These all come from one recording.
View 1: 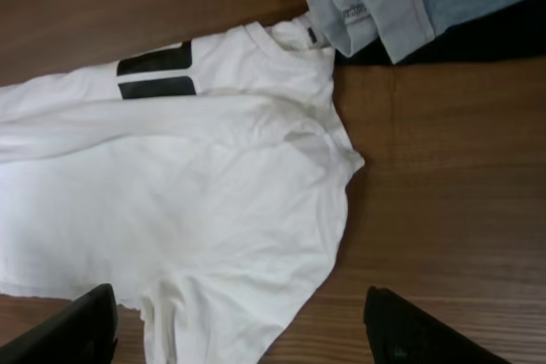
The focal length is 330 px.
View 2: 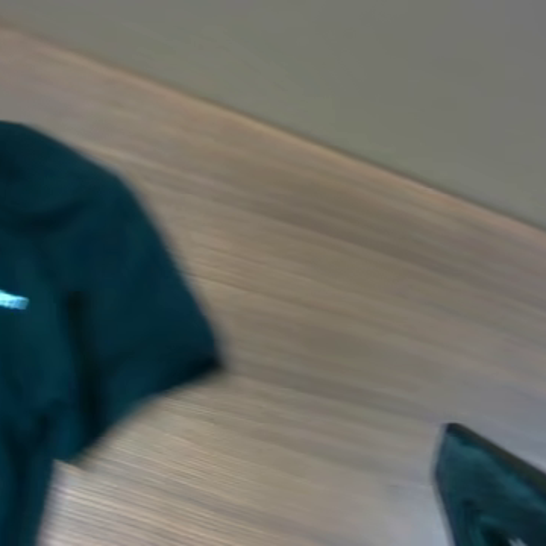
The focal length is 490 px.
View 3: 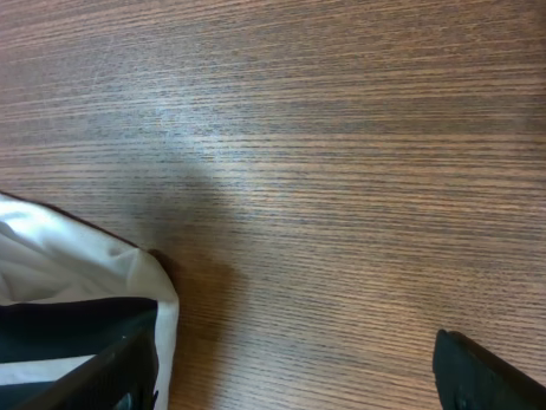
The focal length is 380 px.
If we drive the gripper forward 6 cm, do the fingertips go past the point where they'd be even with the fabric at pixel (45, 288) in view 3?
no
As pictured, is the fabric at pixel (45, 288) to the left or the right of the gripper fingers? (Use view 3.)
left
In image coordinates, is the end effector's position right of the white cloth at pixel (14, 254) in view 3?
yes
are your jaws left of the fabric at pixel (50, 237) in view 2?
no
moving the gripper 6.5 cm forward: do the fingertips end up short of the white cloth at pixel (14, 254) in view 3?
yes
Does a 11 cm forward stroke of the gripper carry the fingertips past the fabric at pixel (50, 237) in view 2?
no
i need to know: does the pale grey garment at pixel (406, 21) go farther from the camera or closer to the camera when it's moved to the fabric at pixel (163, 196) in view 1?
farther
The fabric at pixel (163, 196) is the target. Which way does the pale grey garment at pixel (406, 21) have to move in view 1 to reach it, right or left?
left
